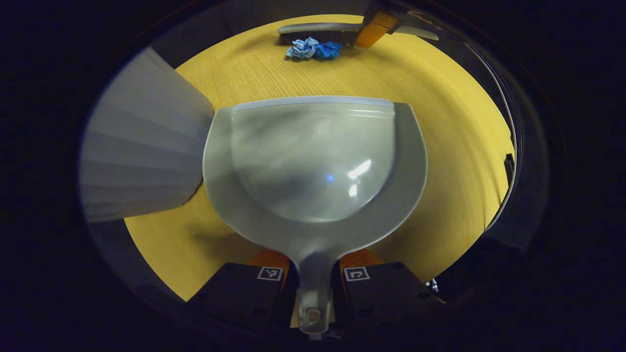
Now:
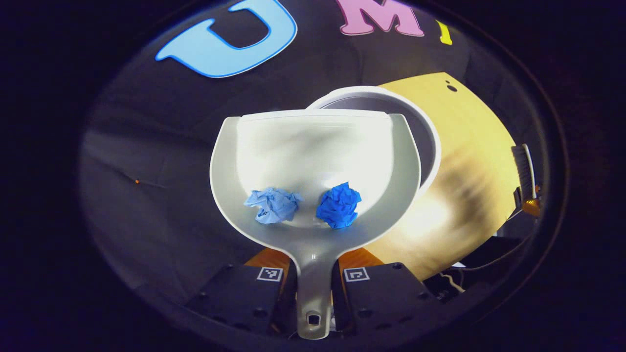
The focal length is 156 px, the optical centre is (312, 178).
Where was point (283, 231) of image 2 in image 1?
moved
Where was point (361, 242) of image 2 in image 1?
on the gripper
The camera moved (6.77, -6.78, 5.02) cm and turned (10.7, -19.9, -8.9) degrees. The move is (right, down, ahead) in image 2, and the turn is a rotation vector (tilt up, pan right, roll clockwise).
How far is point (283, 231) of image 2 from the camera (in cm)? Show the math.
In image 1: it moved, so can't triangulate
Estimated depth ≈ 12.6 cm
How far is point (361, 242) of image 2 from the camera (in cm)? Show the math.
In image 1: it moves with the camera, so can't triangulate
Estimated depth ≈ 10.4 cm
